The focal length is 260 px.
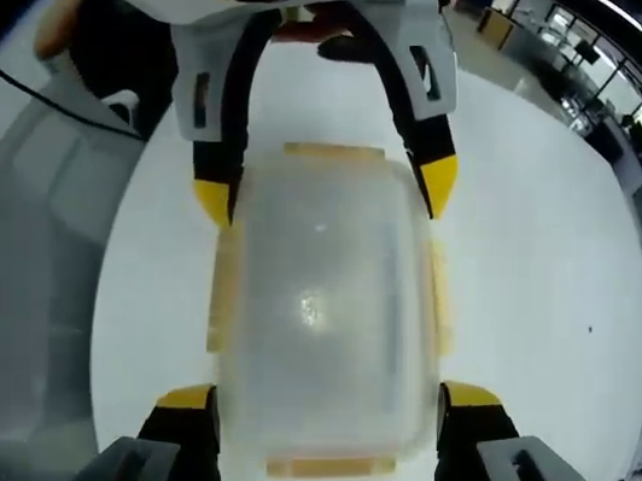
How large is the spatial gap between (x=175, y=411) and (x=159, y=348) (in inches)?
4.79

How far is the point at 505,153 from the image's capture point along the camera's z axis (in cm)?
27.8

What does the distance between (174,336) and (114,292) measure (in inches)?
3.17

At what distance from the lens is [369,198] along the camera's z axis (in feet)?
0.54

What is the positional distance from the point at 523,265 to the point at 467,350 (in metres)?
0.12

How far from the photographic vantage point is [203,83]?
77mm

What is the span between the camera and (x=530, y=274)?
20.7 cm

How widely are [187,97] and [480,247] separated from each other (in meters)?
0.25

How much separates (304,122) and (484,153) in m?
0.23

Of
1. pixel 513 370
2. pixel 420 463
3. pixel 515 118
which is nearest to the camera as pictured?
pixel 420 463

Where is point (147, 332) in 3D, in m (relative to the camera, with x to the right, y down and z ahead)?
(-0.142, 0.071, 0.164)

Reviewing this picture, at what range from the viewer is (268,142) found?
243 millimetres

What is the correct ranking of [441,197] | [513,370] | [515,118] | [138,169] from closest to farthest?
[441,197] < [513,370] < [138,169] < [515,118]

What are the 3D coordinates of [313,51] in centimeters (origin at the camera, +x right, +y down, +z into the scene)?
(-1.4, -31.4, 33.7)

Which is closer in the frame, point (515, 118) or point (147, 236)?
point (147, 236)

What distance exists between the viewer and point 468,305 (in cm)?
19.0

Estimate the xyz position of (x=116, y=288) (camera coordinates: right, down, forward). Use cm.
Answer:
(-18.6, 3.8, 17.4)

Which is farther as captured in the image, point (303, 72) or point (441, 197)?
point (303, 72)

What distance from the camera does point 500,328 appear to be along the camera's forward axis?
0.18 metres

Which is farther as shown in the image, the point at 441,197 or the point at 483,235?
the point at 483,235

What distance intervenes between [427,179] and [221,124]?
0.302 ft

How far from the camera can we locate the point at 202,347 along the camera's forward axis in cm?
16.4

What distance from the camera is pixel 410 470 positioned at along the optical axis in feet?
0.43
